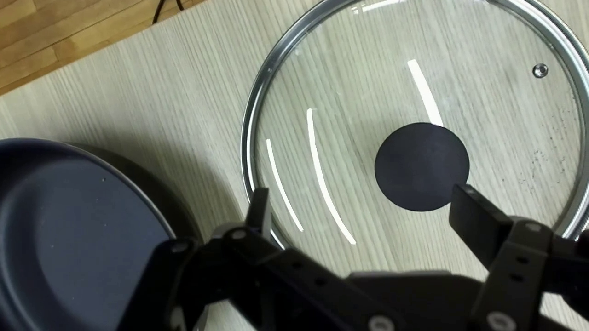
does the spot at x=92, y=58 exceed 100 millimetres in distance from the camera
yes
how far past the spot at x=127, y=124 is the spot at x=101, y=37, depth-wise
roughly 813 millimetres
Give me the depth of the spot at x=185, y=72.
roughly 293 millimetres
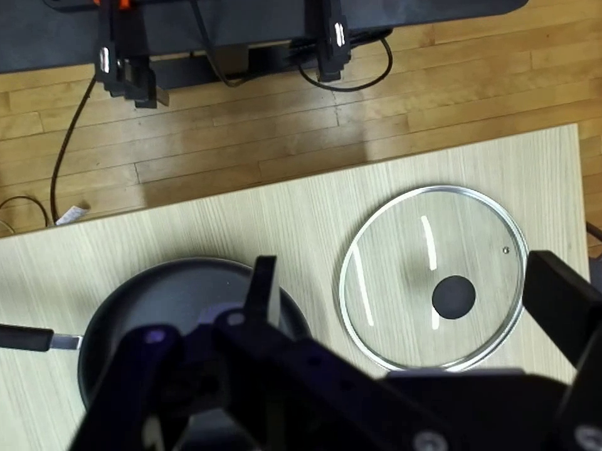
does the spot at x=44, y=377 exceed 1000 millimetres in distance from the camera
no
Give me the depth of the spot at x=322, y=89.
roughly 1250 millimetres
